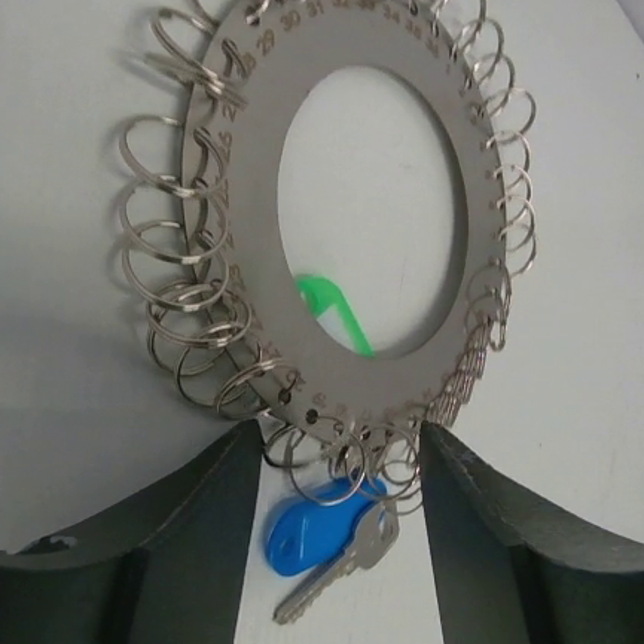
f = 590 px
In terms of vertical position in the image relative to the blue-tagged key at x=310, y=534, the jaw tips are further up.
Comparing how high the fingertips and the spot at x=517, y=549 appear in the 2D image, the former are higher.
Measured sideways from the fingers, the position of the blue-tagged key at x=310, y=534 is 8 millimetres left.
